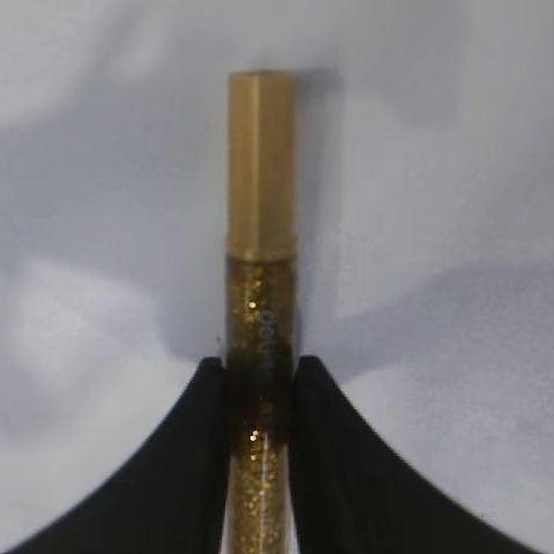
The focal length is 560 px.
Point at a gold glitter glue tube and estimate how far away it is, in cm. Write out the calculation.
Location: (260, 264)
Opposite edges: (226, 311), (295, 313)
Apparent size = sqrt((295 - 226)^2 + (313 - 311)^2) = 69 px
True size ≈ 1.3 cm
Distance = focal length * true size / apparent size = 560 * 1.3 / 69 = 10.6 cm
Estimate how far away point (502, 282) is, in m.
0.116
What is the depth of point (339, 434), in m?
0.086
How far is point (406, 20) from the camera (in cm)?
9.9
